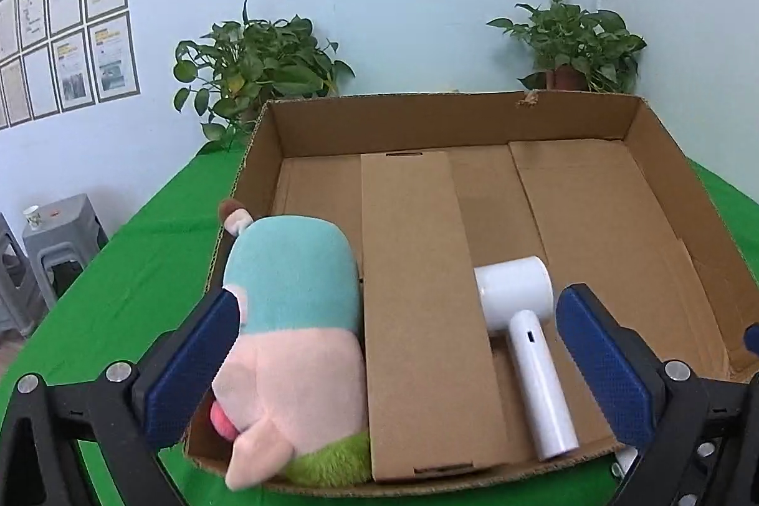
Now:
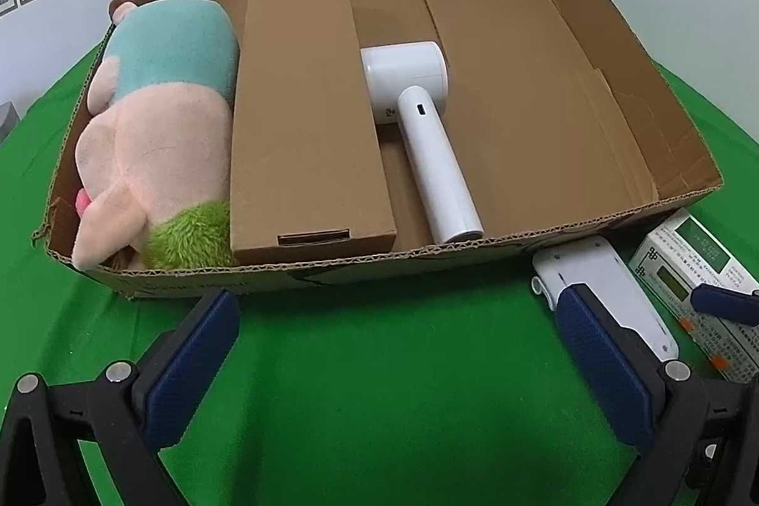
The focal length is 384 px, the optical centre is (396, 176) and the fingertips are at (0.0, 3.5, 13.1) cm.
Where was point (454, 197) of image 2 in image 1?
[556, 420]
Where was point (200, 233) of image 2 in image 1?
[342, 461]
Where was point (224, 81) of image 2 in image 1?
[352, 318]
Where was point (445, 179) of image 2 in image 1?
[549, 404]
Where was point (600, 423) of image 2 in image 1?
out of view
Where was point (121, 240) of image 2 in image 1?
[272, 470]
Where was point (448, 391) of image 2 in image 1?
out of view
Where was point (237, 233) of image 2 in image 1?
[378, 466]
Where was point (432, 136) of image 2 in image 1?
[539, 364]
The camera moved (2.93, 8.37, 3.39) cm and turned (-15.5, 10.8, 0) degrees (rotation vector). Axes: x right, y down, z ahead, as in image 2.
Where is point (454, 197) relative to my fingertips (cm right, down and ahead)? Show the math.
In image 1: (556, 420)
Lens distortion: too large to triangulate
Depth by eye ≈ 20.9 cm
Right of the camera = (x - centre x) × depth / focal length = (454 - 396) × 20.9 / 384 = 3.2 cm
Down from the camera = (y - centre y) × depth / focal length = (197 - 176) × 20.9 / 384 = 1.1 cm
Offset = (right, down, depth) - fingertips = (3.2, 1.1, 20.9) - (0.0, 3.5, 13.1) = (3.2, -2.4, 7.8) cm
If I closed now, would that point be between the fingertips? no
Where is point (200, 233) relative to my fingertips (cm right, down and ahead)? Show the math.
In image 1: (342, 461)
Lens distortion: too large to triangulate
Depth by eye ≈ 16.6 cm
Right of the camera ≈ -9.5 cm
Down from the camera ≈ 2.8 cm
Offset = (right, down, depth) - fingertips = (-9.5, 2.8, 16.6) - (0.0, 3.5, 13.1) = (-9.5, -0.7, 3.5) cm
If I closed now, would that point be between the fingertips? no
